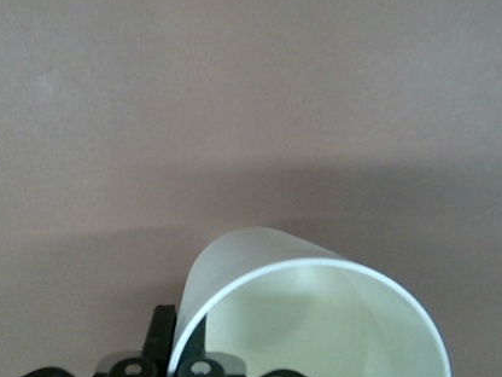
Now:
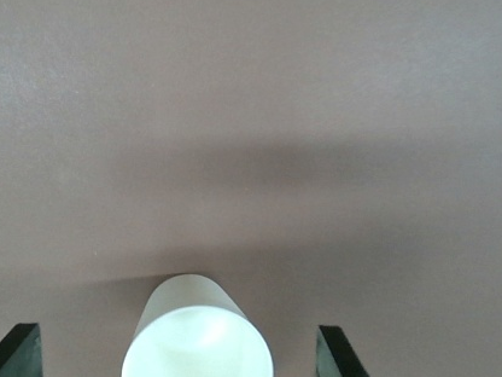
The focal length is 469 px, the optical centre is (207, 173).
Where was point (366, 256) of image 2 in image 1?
[427, 196]
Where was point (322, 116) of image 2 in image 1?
[372, 14]
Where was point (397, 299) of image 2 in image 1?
[468, 253]
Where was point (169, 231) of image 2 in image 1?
[178, 156]
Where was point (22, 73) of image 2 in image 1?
out of view
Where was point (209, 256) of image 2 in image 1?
[228, 190]
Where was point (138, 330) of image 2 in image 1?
moved
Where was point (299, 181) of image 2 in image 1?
[343, 97]
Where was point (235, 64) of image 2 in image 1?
out of view
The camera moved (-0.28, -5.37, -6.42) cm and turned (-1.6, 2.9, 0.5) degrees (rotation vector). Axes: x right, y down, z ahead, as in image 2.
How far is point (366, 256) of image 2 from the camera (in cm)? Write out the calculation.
In image 1: (427, 196)
Lens distortion: small
Without the rotation = (427, 196) rotated by (1.6, -2.9, -0.5) degrees = (399, 181)
Disparity in y = 181 − 256 = -75 px
Pixels from centre = 181 − 173 = 8 px
Depth = (focal length × move down − pixels from centre × move ahead) ÷ disparity = (469 × (-5.37) − 8 × (-6.42)) ÷ (-75) = (-2518.53 − (-51.36)) ÷ (-75) = -2467.17 ÷ (-75) = 32.9 cm
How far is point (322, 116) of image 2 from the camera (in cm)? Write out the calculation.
In image 1: (372, 14)
Lens distortion: small
Without the rotation = (372, 14) rotated by (1.6, -2.9, -0.5) degrees = (346, 1)
Disparity in y = 1 − 116 = -115 px
Pixels from centre = 1 − 173 = -172 px
Depth = (focal length × move down − pixels from centre × move ahead) ÷ disparity = (469 × (-5.37) − (-172) × (-6.42)) ÷ (-115) = (-2518.53 − 1104.24) ÷ (-115) = -3622.77 ÷ (-115) = 31.5 cm
